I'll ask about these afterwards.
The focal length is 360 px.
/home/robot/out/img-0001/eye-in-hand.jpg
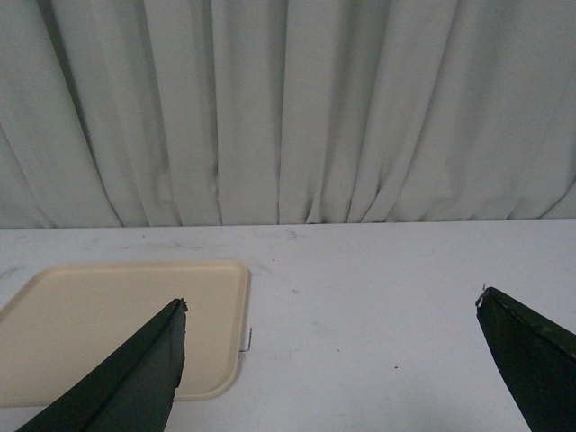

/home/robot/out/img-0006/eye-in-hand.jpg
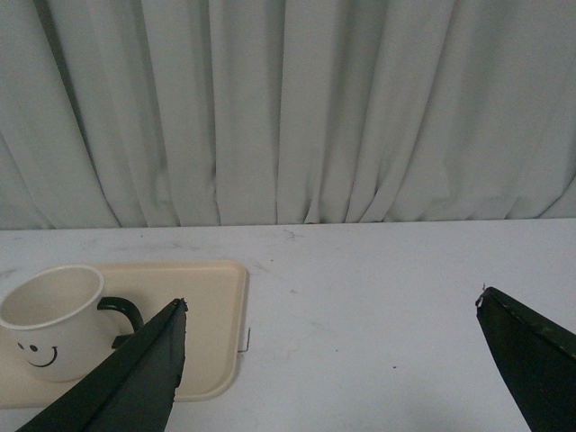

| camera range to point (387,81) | 486 millimetres |
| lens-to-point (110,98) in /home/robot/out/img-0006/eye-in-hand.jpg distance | 492 millimetres |
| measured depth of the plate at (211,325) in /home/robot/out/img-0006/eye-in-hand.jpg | 448 millimetres |
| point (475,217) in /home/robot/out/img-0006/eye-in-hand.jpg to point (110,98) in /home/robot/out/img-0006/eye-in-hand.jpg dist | 641 millimetres |
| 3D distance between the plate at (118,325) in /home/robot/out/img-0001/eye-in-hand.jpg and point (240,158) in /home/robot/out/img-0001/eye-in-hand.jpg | 292 millimetres |
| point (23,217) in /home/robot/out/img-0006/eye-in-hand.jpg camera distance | 643 millimetres |
